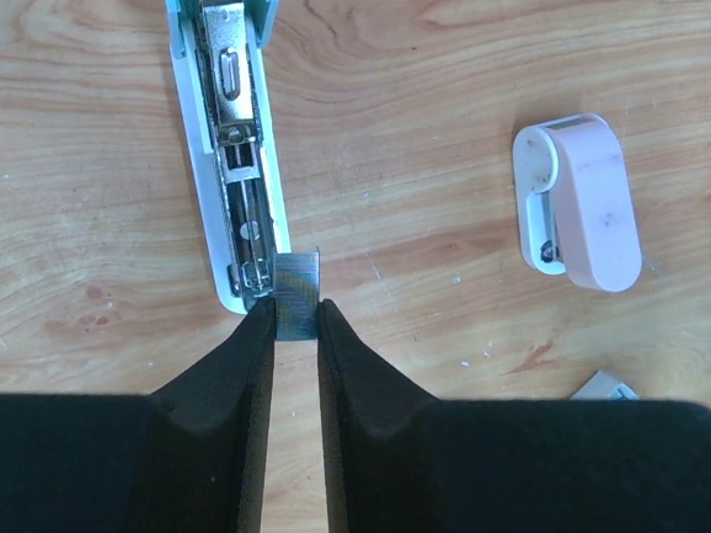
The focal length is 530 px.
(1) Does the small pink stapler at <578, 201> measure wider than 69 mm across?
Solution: No.
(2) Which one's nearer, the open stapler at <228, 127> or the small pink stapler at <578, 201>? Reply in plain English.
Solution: The open stapler is the nearer one.
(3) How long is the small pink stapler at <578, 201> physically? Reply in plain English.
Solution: around 65 mm
